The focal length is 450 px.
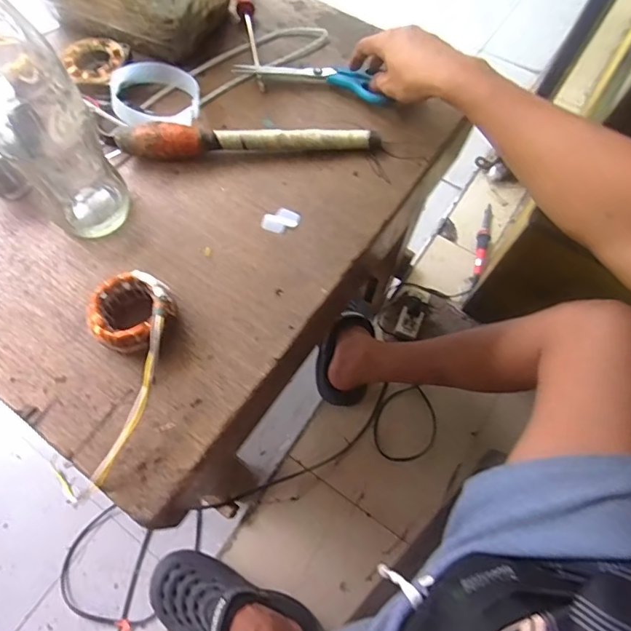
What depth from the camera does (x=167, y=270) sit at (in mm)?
453

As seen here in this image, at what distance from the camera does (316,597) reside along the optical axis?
78.6 cm

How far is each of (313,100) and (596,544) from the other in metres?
0.577

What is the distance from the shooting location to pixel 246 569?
2.586 ft

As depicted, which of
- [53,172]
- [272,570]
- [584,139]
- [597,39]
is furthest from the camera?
[597,39]

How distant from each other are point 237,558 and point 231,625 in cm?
12.4

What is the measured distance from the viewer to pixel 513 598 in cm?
40.5

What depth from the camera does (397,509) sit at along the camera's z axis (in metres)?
0.840

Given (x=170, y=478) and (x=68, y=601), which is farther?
(x=68, y=601)

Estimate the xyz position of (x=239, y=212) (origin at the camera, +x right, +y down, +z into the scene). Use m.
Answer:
(-0.085, -0.114, 0.487)

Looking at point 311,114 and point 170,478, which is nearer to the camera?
point 170,478

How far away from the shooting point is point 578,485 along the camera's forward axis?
0.497 m

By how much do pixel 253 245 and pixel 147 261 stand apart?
0.110 meters

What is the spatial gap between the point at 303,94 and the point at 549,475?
0.529 meters

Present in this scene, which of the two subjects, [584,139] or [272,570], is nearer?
[584,139]

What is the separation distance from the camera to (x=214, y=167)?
1.666ft

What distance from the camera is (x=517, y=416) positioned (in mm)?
832

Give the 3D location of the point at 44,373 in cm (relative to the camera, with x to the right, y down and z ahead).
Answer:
(-24.9, 5.2, 40.7)

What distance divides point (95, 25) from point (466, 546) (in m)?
0.756

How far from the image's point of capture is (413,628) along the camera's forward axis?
44.6cm

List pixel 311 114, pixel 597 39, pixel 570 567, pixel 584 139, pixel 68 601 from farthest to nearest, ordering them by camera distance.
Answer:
pixel 597 39, pixel 68 601, pixel 311 114, pixel 570 567, pixel 584 139

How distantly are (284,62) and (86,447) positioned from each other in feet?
1.692

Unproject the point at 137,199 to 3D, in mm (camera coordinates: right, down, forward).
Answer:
(-198, -129, 484)
